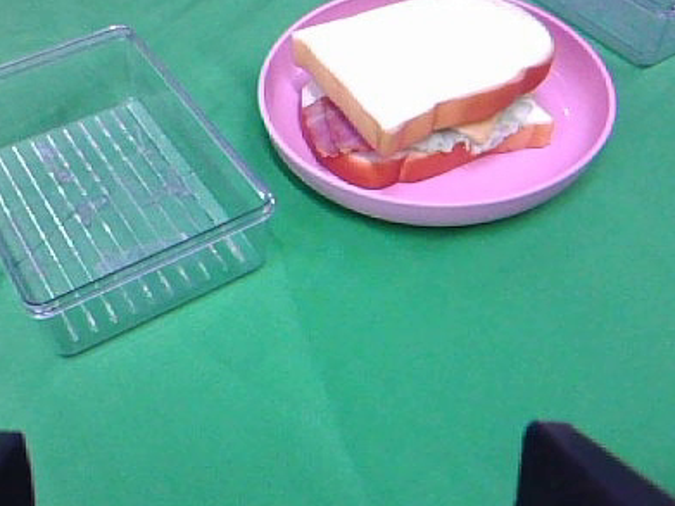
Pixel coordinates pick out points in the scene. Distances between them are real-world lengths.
How far does point 130,254 sit from point 256,216? Use a full sentence.
Point 256,216 and point 130,254 are 0.086 m apart.
Compare the depth of point 140,123 and point 130,254. Which is farther? Use a full sentence.
Of point 140,123 and point 130,254, the camera is farther from point 140,123.
How far away from the viewer does point 111,88 sit? Use a full sentence.
The camera is separated from point 111,88 by 0.548 m.
I want to know how far point 256,216 is from the camera. Use a full sentence.
The depth of point 256,216 is 0.428 m.
